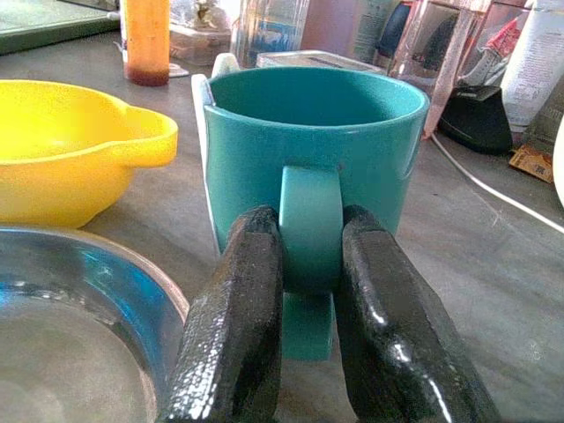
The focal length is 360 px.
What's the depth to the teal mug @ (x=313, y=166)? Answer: 9.9 centimetres
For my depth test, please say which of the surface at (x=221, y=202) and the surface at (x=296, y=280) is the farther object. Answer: the surface at (x=221, y=202)
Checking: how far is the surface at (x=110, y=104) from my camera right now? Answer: 21.5 centimetres
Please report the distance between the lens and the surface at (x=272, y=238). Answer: 7.6 centimetres
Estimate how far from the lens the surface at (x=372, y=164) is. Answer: 10.5 centimetres
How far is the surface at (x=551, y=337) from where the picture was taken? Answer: 19.0 centimetres
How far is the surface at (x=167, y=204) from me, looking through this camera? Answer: 23.0 centimetres
